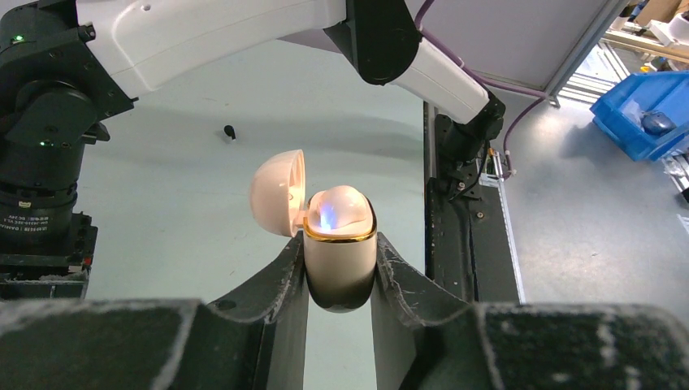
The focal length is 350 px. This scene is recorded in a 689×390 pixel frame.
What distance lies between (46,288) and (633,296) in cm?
70.3

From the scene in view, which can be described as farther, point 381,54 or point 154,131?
point 154,131

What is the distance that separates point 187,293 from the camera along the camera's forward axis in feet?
1.307

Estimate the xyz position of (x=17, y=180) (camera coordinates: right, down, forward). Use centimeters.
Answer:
(-24.8, -1.1, 26.1)

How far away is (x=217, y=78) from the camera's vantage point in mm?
649

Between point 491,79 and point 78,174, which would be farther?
point 491,79

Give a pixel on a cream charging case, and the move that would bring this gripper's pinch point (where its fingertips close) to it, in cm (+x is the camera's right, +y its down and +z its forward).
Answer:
(340, 264), offset (0.0, 0.0, -5.1)

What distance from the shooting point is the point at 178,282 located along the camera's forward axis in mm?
404

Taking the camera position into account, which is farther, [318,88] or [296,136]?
[318,88]

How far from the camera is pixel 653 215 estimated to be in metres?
0.612

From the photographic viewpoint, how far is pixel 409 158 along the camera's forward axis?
0.602 metres

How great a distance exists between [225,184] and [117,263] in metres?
0.166

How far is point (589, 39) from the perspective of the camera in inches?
27.98

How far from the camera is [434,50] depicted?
14.52 inches

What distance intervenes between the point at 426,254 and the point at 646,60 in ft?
3.705

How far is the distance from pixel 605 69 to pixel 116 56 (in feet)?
3.791

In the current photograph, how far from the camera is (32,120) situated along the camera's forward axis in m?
0.232

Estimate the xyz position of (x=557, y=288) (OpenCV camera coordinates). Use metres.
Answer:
(0.294, 0.129, 0.485)

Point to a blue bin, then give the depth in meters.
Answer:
(650,114), 0.780 meters
